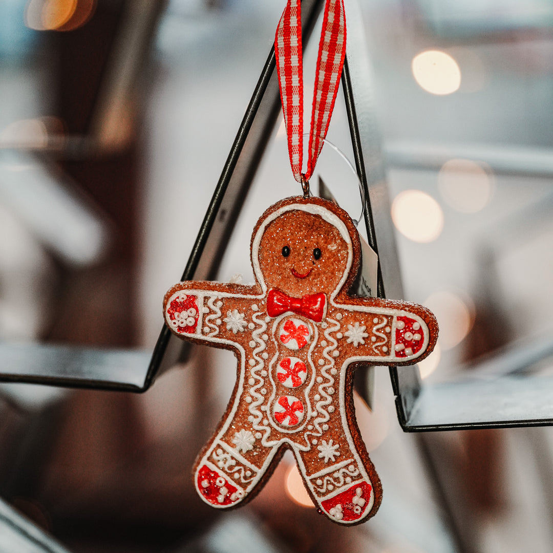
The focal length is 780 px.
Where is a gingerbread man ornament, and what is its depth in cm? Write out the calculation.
Position in the image: (296, 360)
Endpoints: (305, 199), (320, 511)
Apparent size = sqrt((320 - 305)^2 + (511 - 199)^2) = 312 px
True size: about 8.0 cm
Depth = focal length * true size / apparent size = 780 * 8.0 / 312 = 20.0 cm
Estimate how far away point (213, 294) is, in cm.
20.5
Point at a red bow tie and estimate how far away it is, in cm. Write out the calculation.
Position in the image: (296, 304)
Endpoints: (267, 302), (324, 307)
Apparent size = sqrt((324 - 267)^2 + (307 - 302)^2) = 57 px
True size: about 1.5 cm
Depth = focal length * true size / apparent size = 780 * 1.5 / 57 = 20.5 cm
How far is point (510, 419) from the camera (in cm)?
20.0
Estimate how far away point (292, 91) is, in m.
0.19
